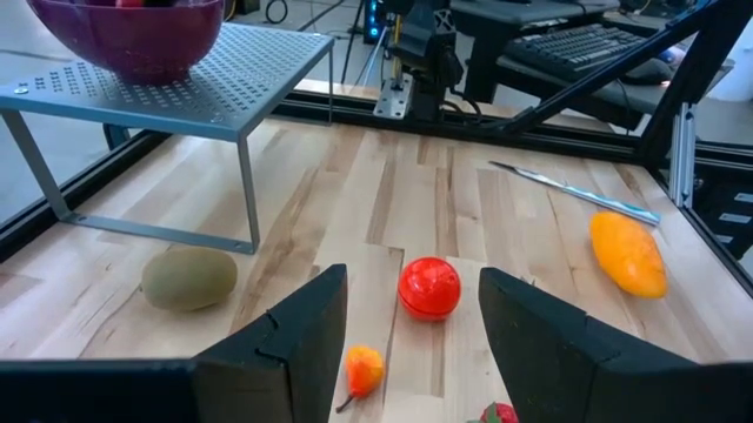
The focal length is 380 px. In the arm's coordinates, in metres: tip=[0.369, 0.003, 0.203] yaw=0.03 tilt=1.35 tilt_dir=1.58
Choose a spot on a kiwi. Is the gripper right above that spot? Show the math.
Kiwi: at (190, 275)
Going straight down, the gripper lands: below the picture
Offset right in the picture ≈ -0.146 m
Offset up in the picture ≈ 0.142 m
Picture right, in the arm's axes = (cos(yaw), sin(yaw)) = (cos(0.03), sin(0.03)) = (1.000, 0.030)
Picture up, in the arm's axes = (-sin(yaw), cos(yaw)) = (-0.030, 1.000)
Move = offset right · picture right + offset up · picture up = -0.146 · (1.000, 0.030) + 0.142 · (-0.030, 1.000) = (-0.150, 0.138) m
Target = tip + move = (0.369, 0.003) + (-0.150, 0.138) = (0.219, 0.141) m
Distance to move = √((-0.150)² + 0.138²) = 0.204 m
Lined up (within 0.02 m)? 0.204 ≥ 0.02, so no
